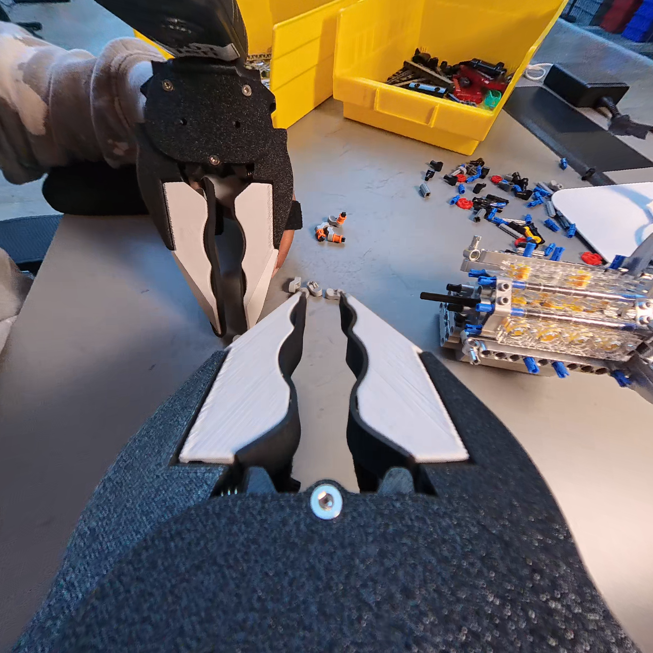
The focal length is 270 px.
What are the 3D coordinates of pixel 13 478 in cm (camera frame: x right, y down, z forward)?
(-17.7, 8.6, 15.5)

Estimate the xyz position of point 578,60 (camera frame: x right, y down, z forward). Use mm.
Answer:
(2471, -2604, 2684)

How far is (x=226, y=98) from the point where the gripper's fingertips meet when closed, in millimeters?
134

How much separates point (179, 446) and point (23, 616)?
0.161 meters

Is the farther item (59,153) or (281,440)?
(59,153)

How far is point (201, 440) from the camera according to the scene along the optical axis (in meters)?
0.067

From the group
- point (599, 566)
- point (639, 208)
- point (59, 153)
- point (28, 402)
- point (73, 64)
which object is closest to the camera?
point (599, 566)

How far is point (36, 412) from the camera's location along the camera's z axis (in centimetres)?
17.4

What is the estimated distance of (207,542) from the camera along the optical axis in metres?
0.046

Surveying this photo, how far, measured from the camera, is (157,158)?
0.544ft

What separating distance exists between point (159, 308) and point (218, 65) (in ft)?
0.539

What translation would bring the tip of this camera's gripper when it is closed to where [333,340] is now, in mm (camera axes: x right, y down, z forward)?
(5, 25, 55)

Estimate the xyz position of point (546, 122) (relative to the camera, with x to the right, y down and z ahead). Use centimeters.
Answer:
(32.5, -30.1, 40.4)

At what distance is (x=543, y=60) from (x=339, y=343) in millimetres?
4030

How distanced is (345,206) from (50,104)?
0.275 metres

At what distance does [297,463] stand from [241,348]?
10.0 centimetres

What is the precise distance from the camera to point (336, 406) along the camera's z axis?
18.2 centimetres

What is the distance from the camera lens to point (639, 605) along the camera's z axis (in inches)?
5.29

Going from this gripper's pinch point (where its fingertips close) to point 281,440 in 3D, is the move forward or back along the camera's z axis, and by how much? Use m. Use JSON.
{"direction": "back", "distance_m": 0.084}

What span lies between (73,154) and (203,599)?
39.5 cm

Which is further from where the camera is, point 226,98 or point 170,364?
point 170,364

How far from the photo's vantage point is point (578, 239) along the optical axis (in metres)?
0.272

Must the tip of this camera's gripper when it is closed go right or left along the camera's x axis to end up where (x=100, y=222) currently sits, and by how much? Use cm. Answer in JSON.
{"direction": "left", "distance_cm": 22.0}

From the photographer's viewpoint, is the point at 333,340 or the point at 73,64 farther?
the point at 73,64

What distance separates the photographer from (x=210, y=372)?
0.087 metres

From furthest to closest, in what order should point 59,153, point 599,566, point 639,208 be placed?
point 639,208 > point 59,153 > point 599,566

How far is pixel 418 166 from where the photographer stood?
33.3 cm
